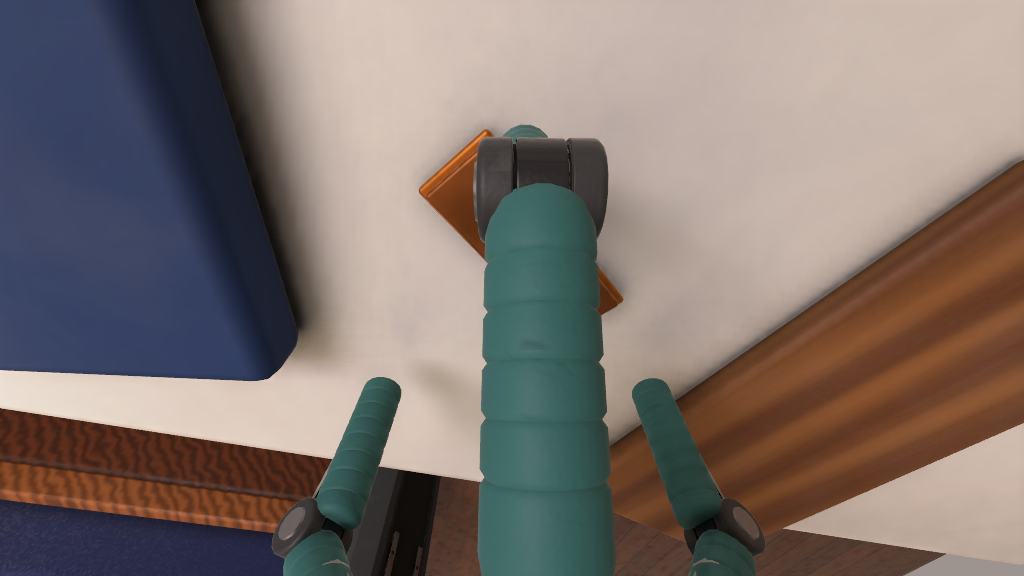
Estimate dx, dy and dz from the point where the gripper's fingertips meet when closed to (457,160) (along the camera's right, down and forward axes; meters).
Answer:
(-0.019, -0.052, -0.014)

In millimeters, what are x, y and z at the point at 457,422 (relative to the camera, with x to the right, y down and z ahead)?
(-27, 67, 191)

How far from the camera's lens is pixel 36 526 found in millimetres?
1005

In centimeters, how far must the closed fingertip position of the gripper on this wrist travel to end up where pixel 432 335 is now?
4.7

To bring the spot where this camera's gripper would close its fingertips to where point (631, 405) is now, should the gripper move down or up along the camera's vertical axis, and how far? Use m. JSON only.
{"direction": "down", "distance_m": 0.043}

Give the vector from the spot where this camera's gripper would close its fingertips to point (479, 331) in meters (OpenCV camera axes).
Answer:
(-0.016, 0.005, 0.029)

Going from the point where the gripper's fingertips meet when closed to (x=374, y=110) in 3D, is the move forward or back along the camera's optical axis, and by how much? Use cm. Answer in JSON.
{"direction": "back", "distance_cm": 1.8}

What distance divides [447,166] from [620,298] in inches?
3.09

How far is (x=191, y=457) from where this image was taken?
1189 mm

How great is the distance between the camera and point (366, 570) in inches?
20.06

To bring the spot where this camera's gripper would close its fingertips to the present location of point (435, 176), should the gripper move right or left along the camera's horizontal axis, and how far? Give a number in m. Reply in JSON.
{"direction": "left", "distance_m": 0.026}

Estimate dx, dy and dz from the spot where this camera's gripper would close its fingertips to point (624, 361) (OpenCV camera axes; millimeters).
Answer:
(47, 19, 38)

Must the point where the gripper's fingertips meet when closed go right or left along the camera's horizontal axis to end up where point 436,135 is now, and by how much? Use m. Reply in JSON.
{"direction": "left", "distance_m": 0.025}

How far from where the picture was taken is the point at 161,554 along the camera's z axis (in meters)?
1.027

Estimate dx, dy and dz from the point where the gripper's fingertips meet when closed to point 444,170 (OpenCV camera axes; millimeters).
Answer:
(-23, -50, -12)

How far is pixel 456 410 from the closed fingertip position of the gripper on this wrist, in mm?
78

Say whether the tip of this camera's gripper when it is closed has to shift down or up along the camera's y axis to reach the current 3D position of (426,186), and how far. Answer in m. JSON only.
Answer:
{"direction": "up", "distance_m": 0.045}

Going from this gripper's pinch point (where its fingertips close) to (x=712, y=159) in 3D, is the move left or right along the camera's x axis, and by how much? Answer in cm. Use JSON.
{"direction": "right", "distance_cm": 6.1}

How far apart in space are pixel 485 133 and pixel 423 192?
27 mm
